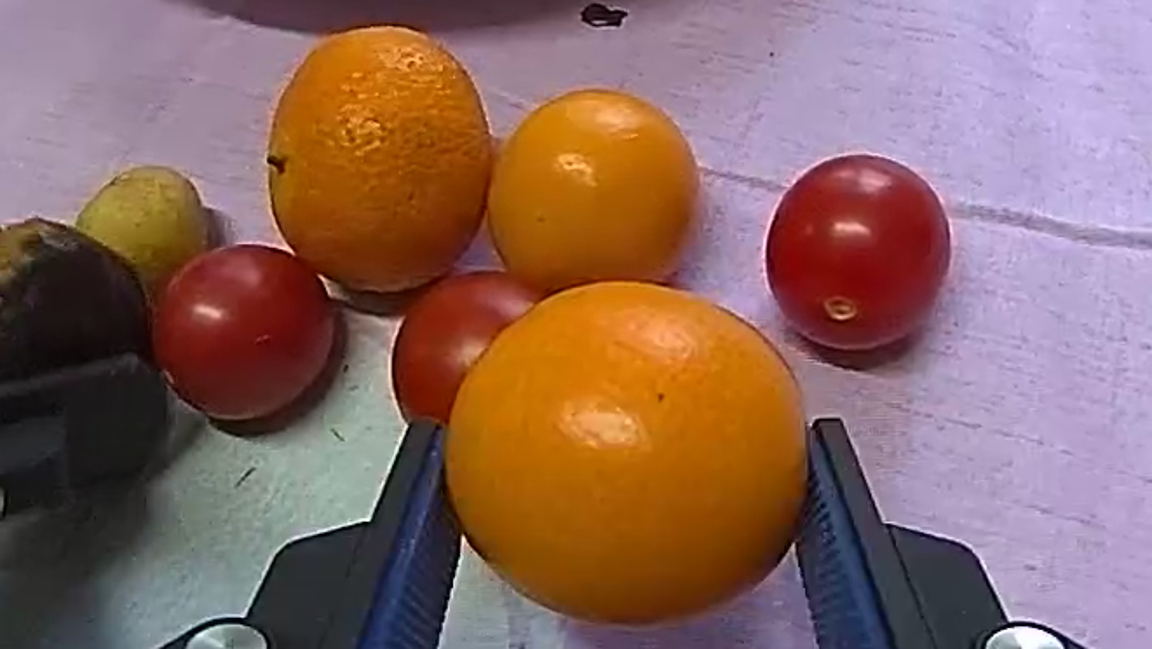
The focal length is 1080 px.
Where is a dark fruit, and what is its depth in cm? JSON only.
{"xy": [37, 300], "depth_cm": 14.0}
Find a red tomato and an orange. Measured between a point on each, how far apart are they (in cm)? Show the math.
Red tomato: pixel (861, 238), depth ≈ 15.6 cm
Orange: pixel (628, 442), depth ≈ 10.3 cm
Difference across the image ≈ 3.8 cm
Depth difference = 15.6 - 10.3 = 5.3 cm
Total distance = √(difference across the image² + depth difference²) = √(3.8² + 5.3²) = 6.5 cm
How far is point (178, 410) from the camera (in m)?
0.17
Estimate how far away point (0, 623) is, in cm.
14.6
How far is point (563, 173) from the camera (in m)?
0.16
